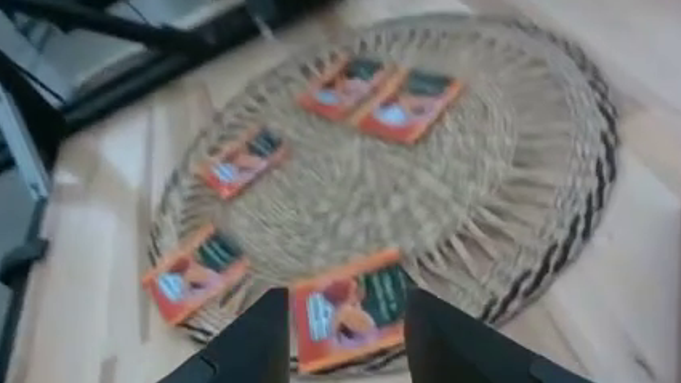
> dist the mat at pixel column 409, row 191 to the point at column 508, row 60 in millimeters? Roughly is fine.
150 mm
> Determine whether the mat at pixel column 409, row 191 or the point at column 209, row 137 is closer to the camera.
the mat at pixel column 409, row 191
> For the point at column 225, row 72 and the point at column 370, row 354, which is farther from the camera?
the point at column 225, row 72
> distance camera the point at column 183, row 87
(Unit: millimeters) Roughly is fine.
631 mm
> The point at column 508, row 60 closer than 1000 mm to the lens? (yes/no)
yes
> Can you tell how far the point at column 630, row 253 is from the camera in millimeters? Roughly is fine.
297 mm
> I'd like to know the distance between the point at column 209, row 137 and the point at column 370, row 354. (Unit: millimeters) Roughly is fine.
310 mm
